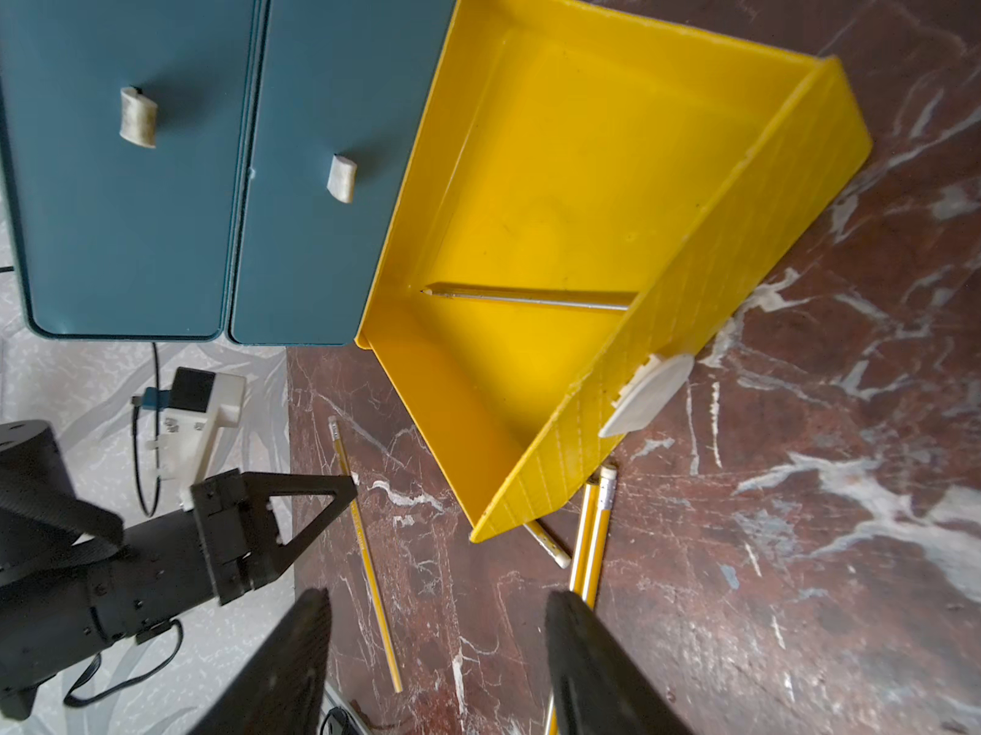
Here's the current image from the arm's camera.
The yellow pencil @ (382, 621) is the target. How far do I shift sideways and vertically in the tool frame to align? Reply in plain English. You'd move 53 mm left and 288 mm down.
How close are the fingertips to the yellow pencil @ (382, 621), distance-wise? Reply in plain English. About 349 mm from the yellow pencil @ (382, 621).
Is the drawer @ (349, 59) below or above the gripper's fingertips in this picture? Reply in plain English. In the picture, the drawer @ (349, 59) is above the gripper's fingertips.
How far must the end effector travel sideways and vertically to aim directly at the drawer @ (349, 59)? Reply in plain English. 37 mm left and 118 mm up, roughly.
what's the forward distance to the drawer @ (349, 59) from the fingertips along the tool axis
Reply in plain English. Something like 142 mm.
